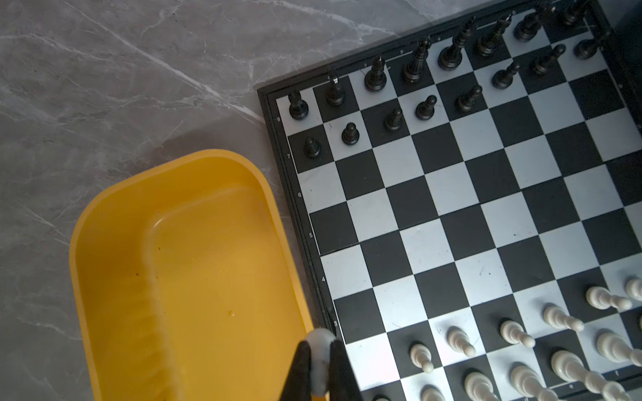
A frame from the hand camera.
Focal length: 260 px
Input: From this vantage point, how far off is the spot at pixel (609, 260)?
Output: Approx. 20.9 cm.
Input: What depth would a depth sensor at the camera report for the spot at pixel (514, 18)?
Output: Approx. 24.3 cm.
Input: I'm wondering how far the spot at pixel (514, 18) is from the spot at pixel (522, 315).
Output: Approx. 24.5 cm.
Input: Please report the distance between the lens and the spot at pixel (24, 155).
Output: Approx. 29.0 cm.
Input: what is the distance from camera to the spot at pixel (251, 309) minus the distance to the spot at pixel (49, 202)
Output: Approx. -3.7 cm.
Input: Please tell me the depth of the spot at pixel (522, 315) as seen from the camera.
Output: Approx. 20.8 cm.
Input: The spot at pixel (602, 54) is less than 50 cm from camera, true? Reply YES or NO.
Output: YES.
